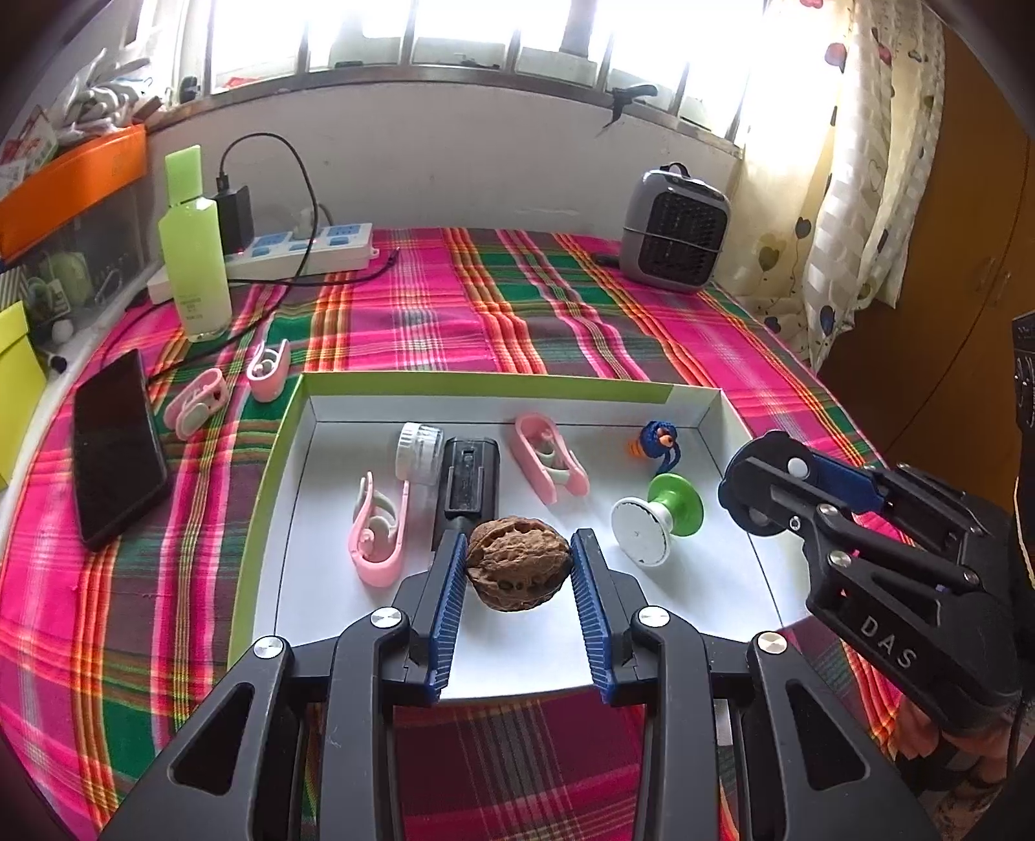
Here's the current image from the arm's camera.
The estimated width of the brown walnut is 1.2 inches.
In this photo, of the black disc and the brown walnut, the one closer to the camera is the brown walnut.
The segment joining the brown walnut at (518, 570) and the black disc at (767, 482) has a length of 4.0 inches.
